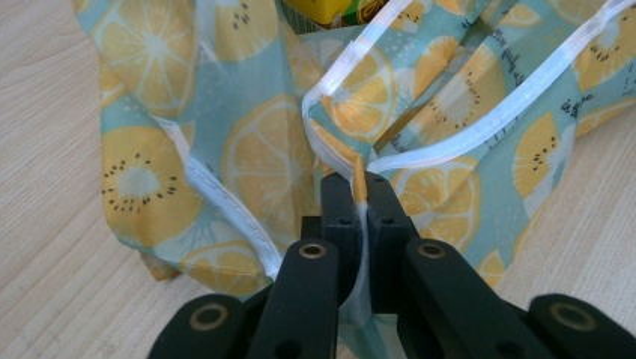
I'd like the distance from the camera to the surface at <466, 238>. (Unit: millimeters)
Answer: ~133 mm
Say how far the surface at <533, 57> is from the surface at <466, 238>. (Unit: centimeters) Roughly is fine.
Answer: ~8 cm
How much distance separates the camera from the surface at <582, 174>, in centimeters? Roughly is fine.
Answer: ~16 cm
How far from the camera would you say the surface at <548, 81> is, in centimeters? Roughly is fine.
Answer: ~12 cm
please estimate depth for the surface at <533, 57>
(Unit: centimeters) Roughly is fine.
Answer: ~14 cm
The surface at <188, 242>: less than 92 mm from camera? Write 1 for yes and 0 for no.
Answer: 0
